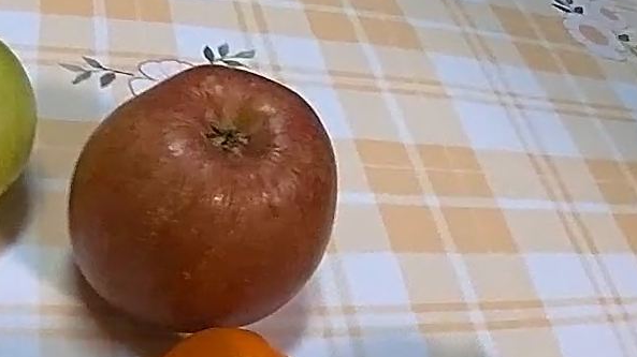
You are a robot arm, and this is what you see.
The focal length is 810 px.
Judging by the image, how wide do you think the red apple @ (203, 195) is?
Approximately 6.2 cm.
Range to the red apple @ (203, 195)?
Approximately 17.2 cm.
